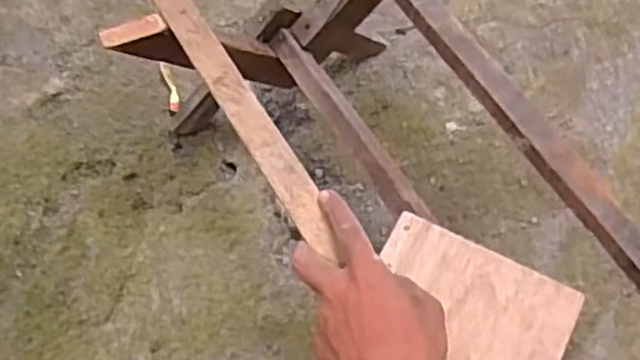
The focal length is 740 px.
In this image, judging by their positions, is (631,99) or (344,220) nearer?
(344,220)

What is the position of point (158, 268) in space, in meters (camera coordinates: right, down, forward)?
(-0.161, 0.087, 0.730)

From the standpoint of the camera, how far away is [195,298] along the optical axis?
0.71 metres

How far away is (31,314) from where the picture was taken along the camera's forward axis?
70.6 centimetres

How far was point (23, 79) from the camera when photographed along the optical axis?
830mm

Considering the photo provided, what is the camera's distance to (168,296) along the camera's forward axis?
2.350ft

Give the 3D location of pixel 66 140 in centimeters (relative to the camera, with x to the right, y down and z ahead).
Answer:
(-27.8, -4.3, 79.9)

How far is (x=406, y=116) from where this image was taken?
2.722 ft

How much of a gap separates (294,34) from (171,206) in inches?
8.52

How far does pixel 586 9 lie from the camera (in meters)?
0.91

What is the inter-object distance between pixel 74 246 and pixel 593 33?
636 millimetres

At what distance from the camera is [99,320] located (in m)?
0.70

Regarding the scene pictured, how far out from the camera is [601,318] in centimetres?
72.2

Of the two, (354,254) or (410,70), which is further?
(410,70)

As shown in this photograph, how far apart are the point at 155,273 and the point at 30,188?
0.17 metres

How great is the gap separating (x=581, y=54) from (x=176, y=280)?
1.730 ft

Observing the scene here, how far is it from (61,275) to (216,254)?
0.16 m

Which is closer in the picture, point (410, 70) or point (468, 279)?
point (468, 279)

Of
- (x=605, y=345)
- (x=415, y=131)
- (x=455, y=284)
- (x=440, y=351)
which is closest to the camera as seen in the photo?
(x=440, y=351)

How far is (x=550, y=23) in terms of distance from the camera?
2.956 feet

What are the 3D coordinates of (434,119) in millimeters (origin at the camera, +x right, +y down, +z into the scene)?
(125, -67, 827)

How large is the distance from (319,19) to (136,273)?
0.31 m

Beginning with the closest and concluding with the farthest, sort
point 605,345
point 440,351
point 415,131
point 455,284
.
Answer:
1. point 440,351
2. point 455,284
3. point 605,345
4. point 415,131
